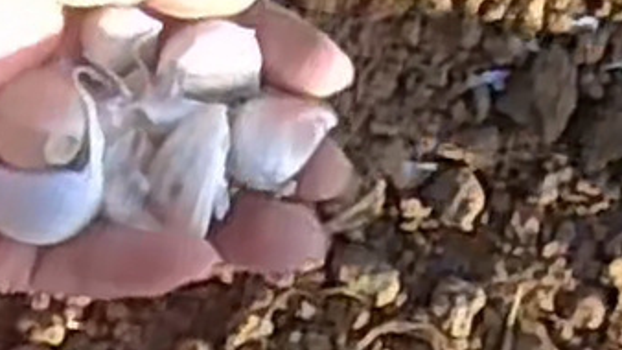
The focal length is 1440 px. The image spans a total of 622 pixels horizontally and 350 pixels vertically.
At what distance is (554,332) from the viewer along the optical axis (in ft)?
1.394

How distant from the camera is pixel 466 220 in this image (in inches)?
16.83

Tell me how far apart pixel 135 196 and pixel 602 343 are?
169mm

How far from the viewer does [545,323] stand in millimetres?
425

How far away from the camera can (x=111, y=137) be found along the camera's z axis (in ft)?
1.042

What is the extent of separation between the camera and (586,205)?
427 millimetres

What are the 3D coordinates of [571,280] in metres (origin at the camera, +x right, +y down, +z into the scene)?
(0.077, 0.031, 0.426)

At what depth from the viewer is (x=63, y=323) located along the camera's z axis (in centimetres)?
42.7

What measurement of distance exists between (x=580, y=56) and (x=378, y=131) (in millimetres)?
62

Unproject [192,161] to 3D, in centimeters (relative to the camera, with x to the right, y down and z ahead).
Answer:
(-2.6, -0.3, 31.5)

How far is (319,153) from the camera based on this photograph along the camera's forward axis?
1.097 feet

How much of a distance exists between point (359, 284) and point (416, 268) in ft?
0.068

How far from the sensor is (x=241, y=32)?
0.327 metres

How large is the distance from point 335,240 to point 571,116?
0.257 feet

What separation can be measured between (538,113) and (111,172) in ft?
0.454

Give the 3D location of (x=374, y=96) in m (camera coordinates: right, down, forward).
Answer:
(0.018, -0.023, 0.412)

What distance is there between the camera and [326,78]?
0.331 m

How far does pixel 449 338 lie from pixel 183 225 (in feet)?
0.427
